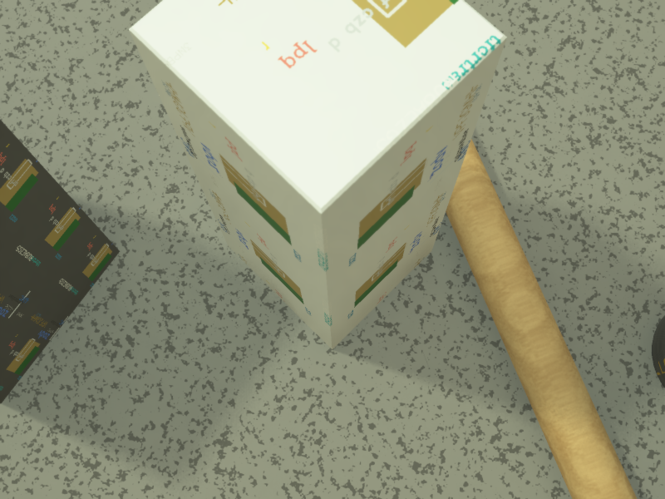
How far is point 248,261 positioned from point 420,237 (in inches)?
3.33

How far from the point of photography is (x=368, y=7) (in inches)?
8.98

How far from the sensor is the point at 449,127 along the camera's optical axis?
0.253 metres

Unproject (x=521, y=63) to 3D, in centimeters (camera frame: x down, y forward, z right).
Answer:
(-9.2, 44.7, 9.4)

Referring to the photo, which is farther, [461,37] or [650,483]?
[650,483]

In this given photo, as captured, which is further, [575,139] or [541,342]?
[575,139]

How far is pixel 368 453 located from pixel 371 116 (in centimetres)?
21.6

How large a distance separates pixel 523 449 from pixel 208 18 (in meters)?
0.252

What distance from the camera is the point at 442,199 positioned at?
1.100 feet

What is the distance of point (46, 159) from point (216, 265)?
0.100 meters

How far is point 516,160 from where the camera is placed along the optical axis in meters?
0.434

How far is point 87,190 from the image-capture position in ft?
1.419

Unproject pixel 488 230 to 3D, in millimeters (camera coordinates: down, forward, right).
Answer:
(-8, 398, 69)

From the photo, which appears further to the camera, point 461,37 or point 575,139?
point 575,139

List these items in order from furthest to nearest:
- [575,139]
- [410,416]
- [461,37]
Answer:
1. [575,139]
2. [410,416]
3. [461,37]

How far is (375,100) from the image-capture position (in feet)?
0.726

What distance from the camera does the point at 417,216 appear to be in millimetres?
322

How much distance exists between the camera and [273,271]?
1.198 ft

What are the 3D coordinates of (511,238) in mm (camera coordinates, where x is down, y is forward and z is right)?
(-5, 400, 79)

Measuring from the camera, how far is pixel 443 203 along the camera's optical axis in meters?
0.344

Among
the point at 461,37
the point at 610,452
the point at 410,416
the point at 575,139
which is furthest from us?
the point at 575,139

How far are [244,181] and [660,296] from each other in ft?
0.779

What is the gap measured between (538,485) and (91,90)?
28.2cm
